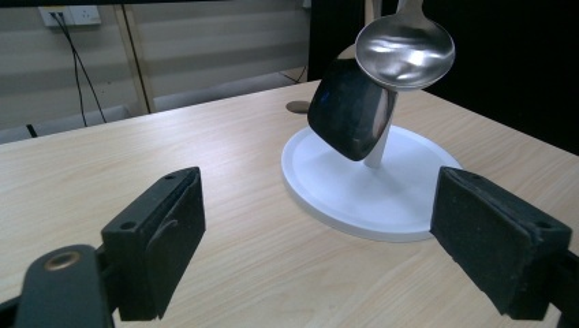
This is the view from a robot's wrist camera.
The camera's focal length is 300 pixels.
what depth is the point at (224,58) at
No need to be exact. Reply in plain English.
It's 152 cm away.
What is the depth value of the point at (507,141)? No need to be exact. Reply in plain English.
I'd estimate 43 cm.
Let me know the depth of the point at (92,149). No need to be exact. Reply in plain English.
Roughly 36 cm from the viewpoint.
